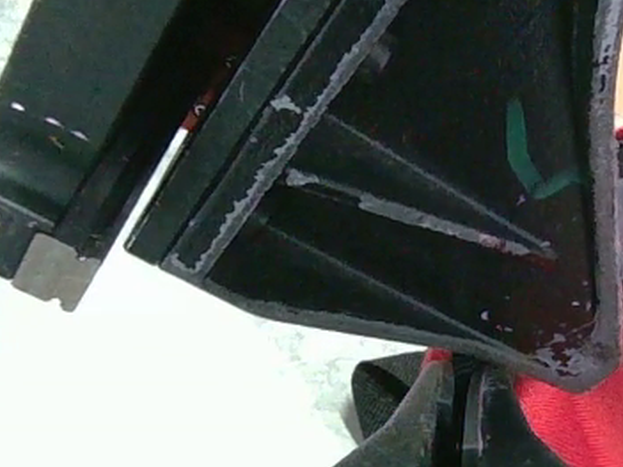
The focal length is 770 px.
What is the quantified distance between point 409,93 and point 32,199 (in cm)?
4.2

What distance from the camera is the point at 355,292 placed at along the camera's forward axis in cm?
11.8

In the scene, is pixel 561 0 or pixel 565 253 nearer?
pixel 561 0

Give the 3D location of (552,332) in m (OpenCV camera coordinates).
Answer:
(0.041, 0.017, 0.126)

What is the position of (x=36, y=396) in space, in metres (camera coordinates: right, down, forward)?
(-0.095, 0.059, 0.300)

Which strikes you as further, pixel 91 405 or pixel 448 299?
pixel 91 405

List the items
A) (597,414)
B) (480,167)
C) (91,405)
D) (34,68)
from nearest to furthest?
(34,68) → (480,167) → (597,414) → (91,405)

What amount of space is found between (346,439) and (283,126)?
20.2 cm

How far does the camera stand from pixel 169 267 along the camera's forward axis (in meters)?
0.10

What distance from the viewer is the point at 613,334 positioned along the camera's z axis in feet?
0.41

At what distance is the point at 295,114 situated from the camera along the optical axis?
88 mm

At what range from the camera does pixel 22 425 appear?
29.3cm

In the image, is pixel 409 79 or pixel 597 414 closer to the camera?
pixel 409 79

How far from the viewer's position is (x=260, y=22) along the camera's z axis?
85 mm

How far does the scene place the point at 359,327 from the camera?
0.391 feet

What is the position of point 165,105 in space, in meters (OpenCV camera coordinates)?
(-0.015, -0.014, 0.090)

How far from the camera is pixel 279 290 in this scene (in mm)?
112

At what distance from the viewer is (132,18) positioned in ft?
0.25

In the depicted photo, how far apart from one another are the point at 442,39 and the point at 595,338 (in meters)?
0.06

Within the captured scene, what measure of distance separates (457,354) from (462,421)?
31 millimetres

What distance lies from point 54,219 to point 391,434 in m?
0.05

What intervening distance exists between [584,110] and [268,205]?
0.04 m

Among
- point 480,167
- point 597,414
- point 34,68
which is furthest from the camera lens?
point 597,414
